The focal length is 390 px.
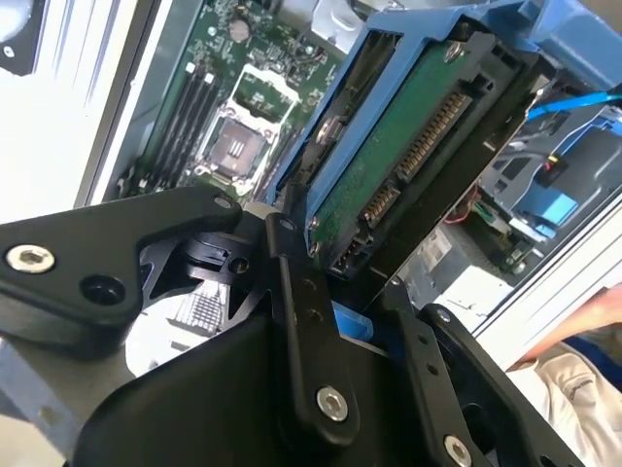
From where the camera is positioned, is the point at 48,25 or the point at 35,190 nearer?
the point at 48,25

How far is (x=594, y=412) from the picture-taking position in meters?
0.82

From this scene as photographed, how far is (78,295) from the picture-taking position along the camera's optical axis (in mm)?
63

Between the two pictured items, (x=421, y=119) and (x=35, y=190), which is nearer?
(x=421, y=119)

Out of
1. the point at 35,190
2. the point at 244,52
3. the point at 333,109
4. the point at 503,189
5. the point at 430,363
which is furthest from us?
the point at 35,190

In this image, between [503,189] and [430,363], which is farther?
[503,189]

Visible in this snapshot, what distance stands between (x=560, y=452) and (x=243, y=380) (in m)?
0.07

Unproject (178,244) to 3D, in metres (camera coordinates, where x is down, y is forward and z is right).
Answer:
(0.003, 0.100, -0.034)

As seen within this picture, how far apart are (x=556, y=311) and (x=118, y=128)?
0.47 metres

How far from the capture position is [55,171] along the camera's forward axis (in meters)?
0.49

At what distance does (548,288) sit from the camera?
0.40 metres

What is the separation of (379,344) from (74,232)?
7.8 centimetres

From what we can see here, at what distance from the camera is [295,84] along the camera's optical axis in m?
0.43

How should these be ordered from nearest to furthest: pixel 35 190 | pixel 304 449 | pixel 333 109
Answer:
pixel 304 449 < pixel 333 109 < pixel 35 190

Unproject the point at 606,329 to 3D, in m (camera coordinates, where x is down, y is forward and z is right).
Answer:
(0.288, 1.128, 0.881)

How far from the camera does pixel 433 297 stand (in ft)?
1.32

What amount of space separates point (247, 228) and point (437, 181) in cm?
5.4

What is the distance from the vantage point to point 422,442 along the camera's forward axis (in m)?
0.07

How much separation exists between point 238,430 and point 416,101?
0.297 feet

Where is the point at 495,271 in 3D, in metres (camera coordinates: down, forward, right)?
(0.042, 0.399, 0.194)

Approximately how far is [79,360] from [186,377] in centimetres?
1.8

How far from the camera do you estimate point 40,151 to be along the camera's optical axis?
477 millimetres

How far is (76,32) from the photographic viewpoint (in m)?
0.42
